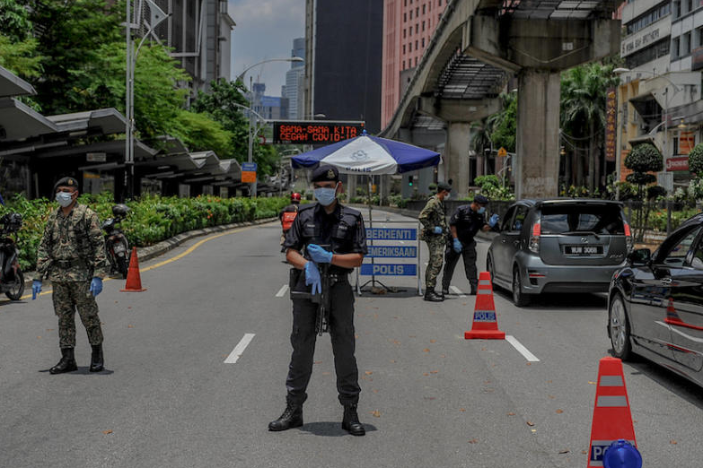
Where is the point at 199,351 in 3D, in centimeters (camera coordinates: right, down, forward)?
(-176, 137, 1026)

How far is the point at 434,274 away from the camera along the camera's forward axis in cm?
1589

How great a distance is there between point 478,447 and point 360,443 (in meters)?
0.83

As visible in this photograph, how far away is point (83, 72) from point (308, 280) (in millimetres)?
31960

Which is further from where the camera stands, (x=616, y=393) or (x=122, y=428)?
(x=122, y=428)

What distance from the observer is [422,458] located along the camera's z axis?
595cm

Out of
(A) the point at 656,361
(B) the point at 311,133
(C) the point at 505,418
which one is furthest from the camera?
(B) the point at 311,133

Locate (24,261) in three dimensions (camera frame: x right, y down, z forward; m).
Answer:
(-6.45, 0.54, 17.43)

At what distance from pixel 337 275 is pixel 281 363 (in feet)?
10.4

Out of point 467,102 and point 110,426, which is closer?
point 110,426

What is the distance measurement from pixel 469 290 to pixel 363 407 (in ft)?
35.0

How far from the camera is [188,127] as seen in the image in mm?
49399

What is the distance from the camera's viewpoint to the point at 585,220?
14.8 metres

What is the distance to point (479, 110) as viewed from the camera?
6171 cm

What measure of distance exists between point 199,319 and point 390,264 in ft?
17.4

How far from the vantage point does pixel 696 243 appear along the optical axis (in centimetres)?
823

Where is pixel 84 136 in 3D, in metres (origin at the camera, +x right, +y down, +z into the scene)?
(-8.98, -3.28, 29.86)

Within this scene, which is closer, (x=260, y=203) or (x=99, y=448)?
(x=99, y=448)

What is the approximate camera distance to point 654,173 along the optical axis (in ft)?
198

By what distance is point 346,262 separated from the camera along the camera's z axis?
6.47m

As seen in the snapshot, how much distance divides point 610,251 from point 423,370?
21.4ft

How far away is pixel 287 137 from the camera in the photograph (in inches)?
2189

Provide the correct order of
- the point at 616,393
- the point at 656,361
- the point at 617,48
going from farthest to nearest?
1. the point at 617,48
2. the point at 656,361
3. the point at 616,393
